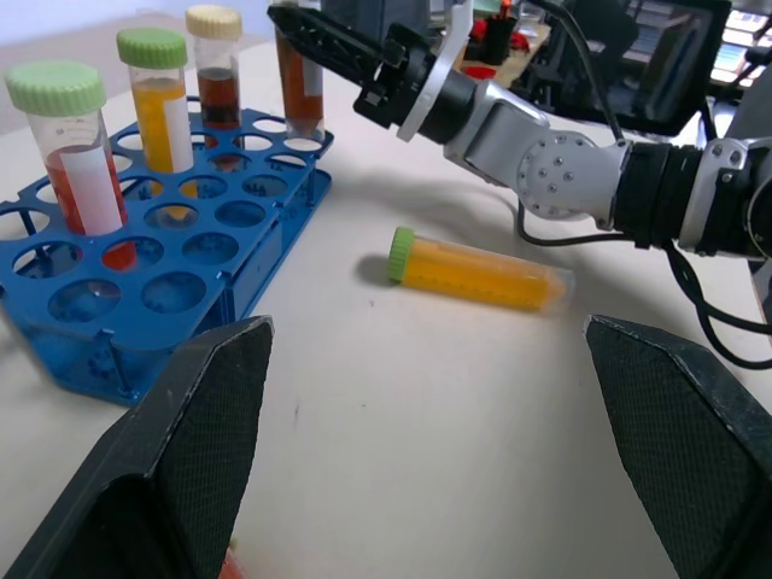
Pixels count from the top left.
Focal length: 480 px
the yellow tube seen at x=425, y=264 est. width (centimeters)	3.0
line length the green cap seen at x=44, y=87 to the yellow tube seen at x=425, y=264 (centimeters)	20.4
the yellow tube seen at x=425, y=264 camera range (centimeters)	29.3
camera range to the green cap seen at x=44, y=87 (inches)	7.4
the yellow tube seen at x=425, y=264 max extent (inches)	4.7
